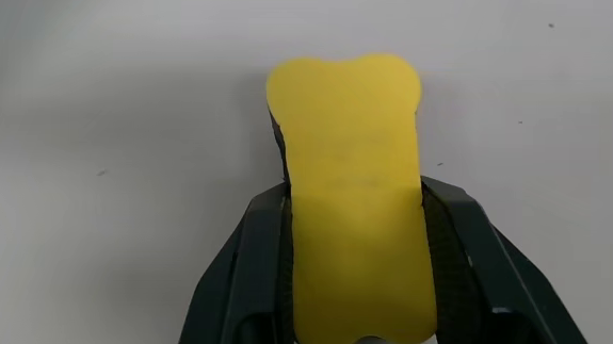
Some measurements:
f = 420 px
How wide is the yellow eraser, for grasping purposes? (in cm) Answer in JSON. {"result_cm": 2.7}
What's the overall length of the yellow eraser? (in cm) Answer in JSON. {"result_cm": 6.1}
